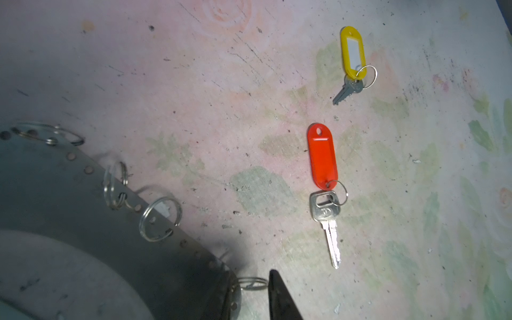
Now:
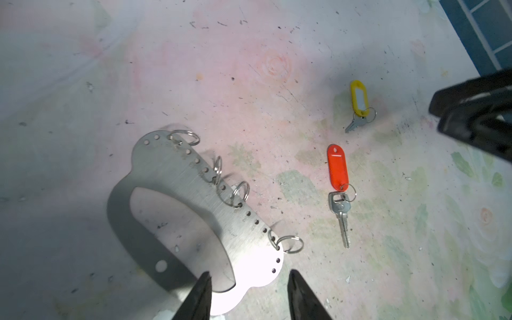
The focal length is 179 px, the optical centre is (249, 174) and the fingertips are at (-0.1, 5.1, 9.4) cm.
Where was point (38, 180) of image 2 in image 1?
out of view
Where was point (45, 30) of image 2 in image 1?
out of view
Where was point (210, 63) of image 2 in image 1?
[108, 2]
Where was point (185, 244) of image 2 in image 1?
[76, 306]
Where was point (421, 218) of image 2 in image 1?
[431, 211]
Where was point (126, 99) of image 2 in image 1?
out of view
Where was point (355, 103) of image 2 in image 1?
[347, 60]
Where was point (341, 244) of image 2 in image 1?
[328, 263]
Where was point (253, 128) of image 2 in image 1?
[189, 108]
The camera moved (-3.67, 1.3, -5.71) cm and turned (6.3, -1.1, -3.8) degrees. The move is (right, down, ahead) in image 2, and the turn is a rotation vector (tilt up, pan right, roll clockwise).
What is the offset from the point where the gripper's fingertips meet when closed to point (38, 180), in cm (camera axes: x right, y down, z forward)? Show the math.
In image 1: out of view, so can't triangulate
Depth ≈ 11.9 cm
Right of the camera = (x − centre x) × depth ÷ focal length = (38 − 249) × 11.9 ÷ 179 = -14.0 cm
Down from the camera = (y − centre y) × depth ÷ focal length = (180 − 174) × 11.9 ÷ 179 = 0.4 cm
From the fingertips = (right, down, depth) − fingertips = (-14.0, 0.4, 11.9) − (-0.1, 5.1, 9.4) = (-13.9, -4.7, 2.5) cm
Would closing now pinch that exact spot? no
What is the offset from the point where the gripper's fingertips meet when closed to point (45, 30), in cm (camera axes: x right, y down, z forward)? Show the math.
In image 1: out of view, so can't triangulate
Depth ≈ 13.8 cm
Right of the camera ≈ -15.6 cm
Down from the camera ≈ -10.4 cm
From the fingertips = (right, down, depth) − fingertips = (-15.6, -10.4, 13.8) − (-0.1, 5.1, 9.4) = (-15.5, -15.5, 4.4) cm
Would closing now pinch that exact spot? no
